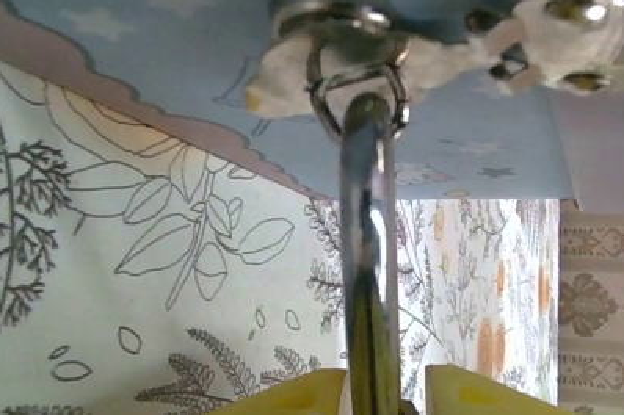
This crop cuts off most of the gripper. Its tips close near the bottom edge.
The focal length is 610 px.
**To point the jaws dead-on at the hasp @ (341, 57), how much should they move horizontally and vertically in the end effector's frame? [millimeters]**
5 to the left, 56 up

